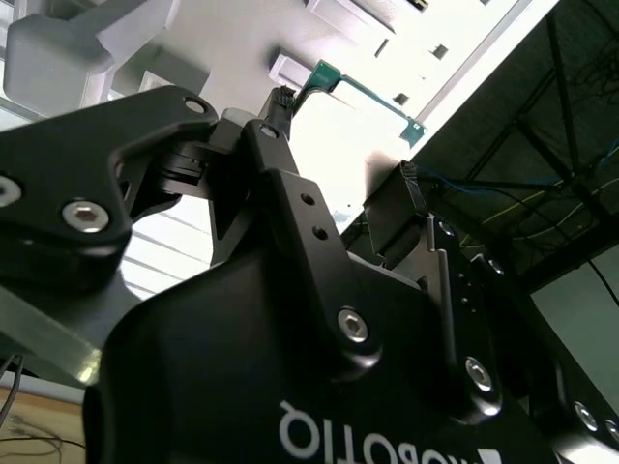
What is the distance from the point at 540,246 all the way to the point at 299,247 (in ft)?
5.681

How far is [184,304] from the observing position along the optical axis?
65 mm

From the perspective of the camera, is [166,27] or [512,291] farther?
[166,27]

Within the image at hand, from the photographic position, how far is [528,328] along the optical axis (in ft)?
0.342

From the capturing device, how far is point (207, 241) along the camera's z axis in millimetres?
390

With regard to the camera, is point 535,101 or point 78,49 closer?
point 78,49

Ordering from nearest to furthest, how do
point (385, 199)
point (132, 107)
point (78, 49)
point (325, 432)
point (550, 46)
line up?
1. point (325, 432)
2. point (132, 107)
3. point (78, 49)
4. point (385, 199)
5. point (550, 46)

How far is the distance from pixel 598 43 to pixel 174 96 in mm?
1329

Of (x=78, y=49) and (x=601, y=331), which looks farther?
(x=601, y=331)

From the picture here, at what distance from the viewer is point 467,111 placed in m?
1.154

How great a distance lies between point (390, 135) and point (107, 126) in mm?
104

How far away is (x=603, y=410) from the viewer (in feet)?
0.310

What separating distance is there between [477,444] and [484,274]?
0.059 m

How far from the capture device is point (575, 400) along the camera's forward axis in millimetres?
91

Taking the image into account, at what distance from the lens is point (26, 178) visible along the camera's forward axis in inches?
2.47

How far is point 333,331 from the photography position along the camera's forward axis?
6.6cm

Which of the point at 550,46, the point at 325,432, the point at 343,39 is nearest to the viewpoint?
the point at 325,432

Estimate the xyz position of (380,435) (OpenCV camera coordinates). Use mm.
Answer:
(12, 35, 65)

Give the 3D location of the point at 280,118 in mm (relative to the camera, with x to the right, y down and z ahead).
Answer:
(-9, -38, 131)

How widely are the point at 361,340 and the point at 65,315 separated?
0.161ft

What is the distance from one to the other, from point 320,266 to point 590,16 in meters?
1.297

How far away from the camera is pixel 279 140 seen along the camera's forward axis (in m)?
0.111

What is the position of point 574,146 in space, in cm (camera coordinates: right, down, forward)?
(65.8, -20.7, 93.1)
